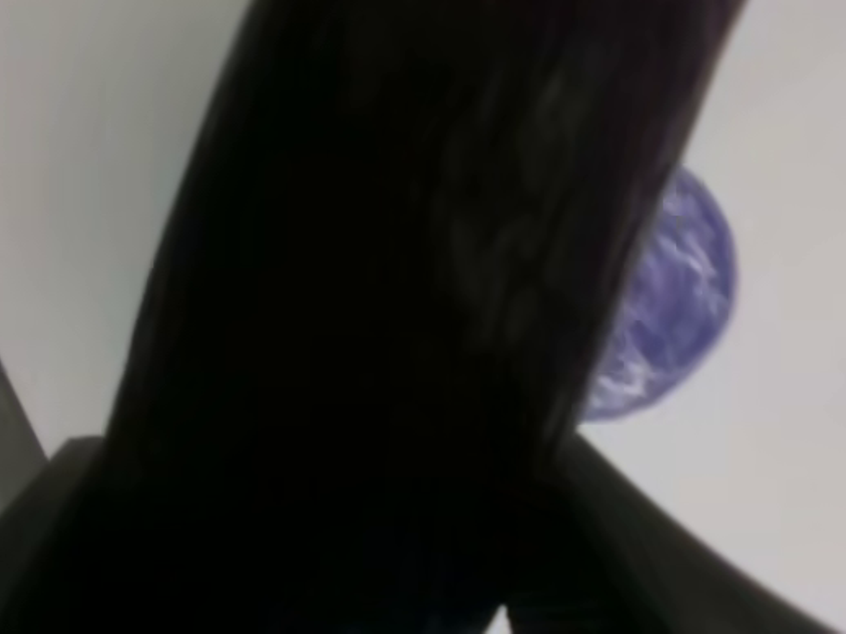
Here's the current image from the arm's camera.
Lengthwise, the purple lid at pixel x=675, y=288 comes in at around 0.05 m.
